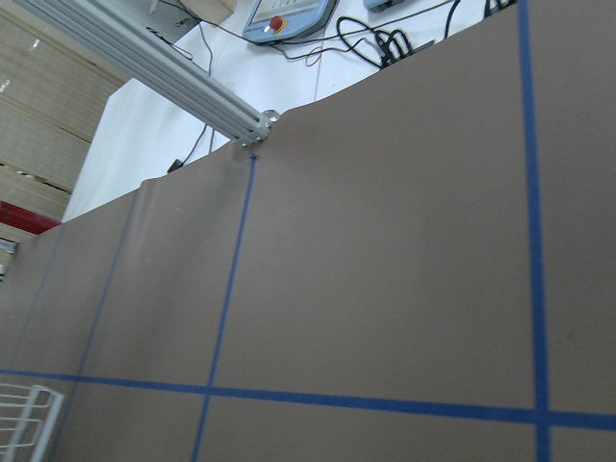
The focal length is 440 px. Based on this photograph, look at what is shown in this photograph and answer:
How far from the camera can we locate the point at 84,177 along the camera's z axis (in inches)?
61.97

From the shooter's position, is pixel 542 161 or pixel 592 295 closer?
pixel 592 295

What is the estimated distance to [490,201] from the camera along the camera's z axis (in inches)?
15.64

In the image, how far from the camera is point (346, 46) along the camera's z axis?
0.826 meters

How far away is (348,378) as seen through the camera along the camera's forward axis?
43.3cm

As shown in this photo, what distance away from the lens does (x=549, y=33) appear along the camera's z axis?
41.1 cm

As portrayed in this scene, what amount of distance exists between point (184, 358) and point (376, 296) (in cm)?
30.7

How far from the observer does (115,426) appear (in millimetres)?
655

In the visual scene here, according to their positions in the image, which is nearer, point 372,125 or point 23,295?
point 372,125

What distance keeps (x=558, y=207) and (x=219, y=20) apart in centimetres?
111.1

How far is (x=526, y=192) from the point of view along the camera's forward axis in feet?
1.235

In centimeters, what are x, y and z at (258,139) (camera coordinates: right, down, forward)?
(-7.7, -13.9, 68.5)

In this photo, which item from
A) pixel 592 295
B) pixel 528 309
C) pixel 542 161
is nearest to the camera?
pixel 592 295

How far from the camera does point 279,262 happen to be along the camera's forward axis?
560mm

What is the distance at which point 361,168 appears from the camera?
1.712ft

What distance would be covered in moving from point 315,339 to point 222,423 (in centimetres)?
16.2

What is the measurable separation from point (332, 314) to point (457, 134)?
0.226 m

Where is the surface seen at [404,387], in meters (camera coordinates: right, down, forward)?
(0.086, 0.141, 0.395)

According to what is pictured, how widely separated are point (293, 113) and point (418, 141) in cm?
24.6

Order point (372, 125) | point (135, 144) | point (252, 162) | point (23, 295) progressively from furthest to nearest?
point (135, 144) > point (23, 295) > point (252, 162) > point (372, 125)

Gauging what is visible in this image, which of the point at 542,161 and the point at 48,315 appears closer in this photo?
the point at 542,161

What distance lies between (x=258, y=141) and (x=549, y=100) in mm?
420

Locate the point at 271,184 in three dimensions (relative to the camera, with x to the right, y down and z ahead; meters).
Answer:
(-0.052, -0.065, 0.634)
